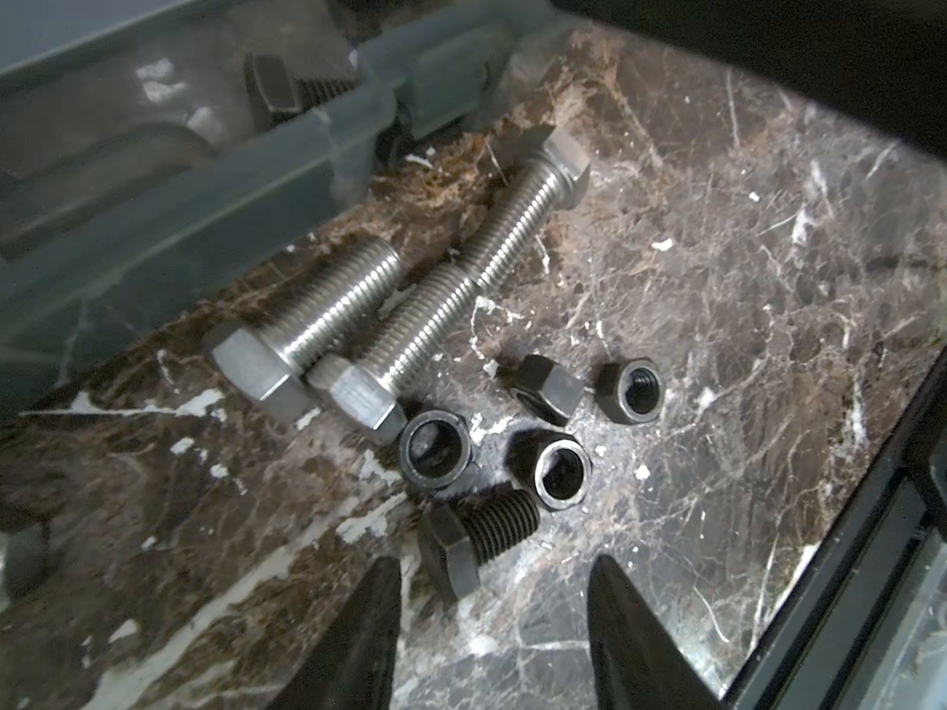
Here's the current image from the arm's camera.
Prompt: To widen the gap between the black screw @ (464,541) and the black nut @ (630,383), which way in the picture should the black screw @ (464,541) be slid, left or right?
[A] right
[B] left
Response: B

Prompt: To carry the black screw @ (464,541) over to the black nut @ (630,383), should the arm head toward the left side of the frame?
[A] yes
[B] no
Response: B

